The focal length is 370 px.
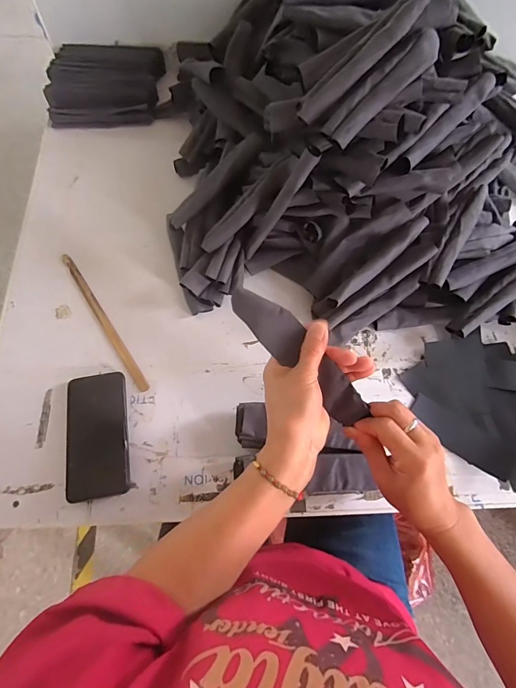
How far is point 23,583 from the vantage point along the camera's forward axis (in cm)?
113.0

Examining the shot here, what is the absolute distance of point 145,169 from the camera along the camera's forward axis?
697mm

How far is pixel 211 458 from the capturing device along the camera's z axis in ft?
1.683

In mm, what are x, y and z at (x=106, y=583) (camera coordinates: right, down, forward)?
(-129, 203, 317)

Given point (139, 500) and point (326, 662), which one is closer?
point (326, 662)

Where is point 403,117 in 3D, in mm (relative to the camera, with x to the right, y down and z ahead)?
(178, -278, 457)

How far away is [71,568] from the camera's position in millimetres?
1133

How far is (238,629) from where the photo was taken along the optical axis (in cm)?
27.2

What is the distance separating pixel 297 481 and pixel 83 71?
0.836 m

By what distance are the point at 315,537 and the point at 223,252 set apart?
1.549 ft

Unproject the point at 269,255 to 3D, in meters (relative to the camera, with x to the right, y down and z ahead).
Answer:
(0.018, -0.143, 0.608)

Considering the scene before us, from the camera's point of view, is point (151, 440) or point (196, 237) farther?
point (196, 237)

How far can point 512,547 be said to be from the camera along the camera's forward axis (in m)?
1.190

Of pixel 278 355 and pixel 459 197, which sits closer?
pixel 278 355

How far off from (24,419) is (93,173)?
45.2 centimetres

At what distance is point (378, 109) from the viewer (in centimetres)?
45.1

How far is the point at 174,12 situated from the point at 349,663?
100.2 centimetres

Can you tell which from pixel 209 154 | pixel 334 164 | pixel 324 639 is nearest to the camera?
pixel 324 639

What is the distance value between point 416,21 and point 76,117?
0.603m

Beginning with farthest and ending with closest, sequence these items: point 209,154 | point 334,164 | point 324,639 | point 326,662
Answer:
point 209,154 > point 334,164 > point 324,639 > point 326,662

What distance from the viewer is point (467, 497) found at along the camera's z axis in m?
0.516

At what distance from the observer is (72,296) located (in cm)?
59.0

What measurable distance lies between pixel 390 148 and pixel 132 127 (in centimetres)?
51.4
